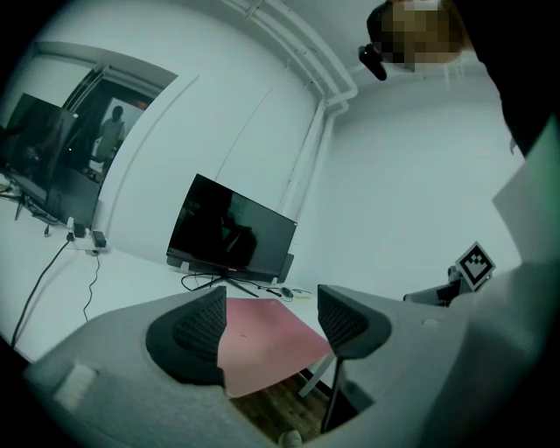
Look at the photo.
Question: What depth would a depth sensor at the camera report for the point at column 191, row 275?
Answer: The depth of the point at column 191, row 275 is 56.9cm.

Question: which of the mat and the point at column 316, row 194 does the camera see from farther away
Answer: As for the mat and the point at column 316, row 194, the farther away is the point at column 316, row 194.

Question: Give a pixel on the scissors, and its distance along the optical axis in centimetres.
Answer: I'd need a view that shows the scissors, and this one doesn't.

